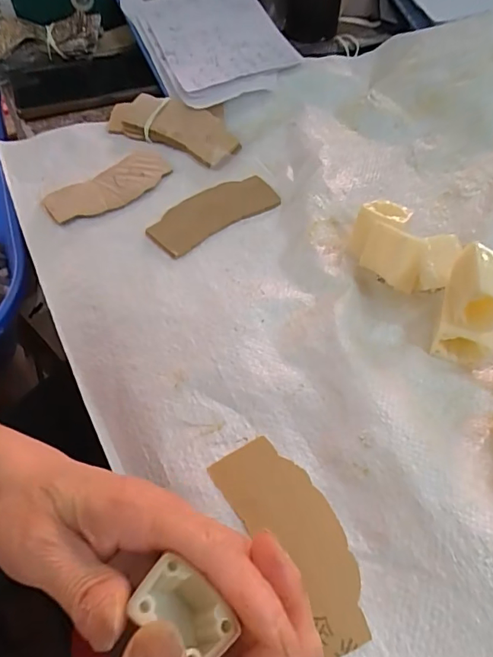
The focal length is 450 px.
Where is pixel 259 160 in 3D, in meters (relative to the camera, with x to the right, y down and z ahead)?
(0.012, -0.155, 0.421)

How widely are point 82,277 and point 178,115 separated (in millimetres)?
195

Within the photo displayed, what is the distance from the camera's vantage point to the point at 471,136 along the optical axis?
0.432 metres

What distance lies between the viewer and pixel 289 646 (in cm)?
14.4

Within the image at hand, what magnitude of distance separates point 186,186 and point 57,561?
319 mm

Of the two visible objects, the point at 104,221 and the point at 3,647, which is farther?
the point at 104,221

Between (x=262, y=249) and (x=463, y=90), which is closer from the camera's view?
(x=262, y=249)

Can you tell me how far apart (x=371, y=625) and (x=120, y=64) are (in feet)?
1.879

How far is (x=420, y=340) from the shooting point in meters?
0.310

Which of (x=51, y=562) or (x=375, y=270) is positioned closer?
(x=51, y=562)

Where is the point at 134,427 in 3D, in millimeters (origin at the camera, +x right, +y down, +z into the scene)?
(-71, 63, 285)

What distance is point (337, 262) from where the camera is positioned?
34.5 centimetres

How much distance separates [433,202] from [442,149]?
7.3cm

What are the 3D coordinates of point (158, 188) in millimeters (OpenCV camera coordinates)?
(-76, -122, 397)

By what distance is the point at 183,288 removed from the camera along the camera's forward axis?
0.333 meters

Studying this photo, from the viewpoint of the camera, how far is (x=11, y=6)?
48.1cm

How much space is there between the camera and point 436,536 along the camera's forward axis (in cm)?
22.8

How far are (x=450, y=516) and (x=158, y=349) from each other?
198mm

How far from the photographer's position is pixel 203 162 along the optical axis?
0.420m

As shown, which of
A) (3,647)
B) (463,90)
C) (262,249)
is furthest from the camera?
(463,90)

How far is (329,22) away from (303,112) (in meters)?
0.267

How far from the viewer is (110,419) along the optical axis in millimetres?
298

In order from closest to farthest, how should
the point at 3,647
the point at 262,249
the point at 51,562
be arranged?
the point at 51,562, the point at 3,647, the point at 262,249
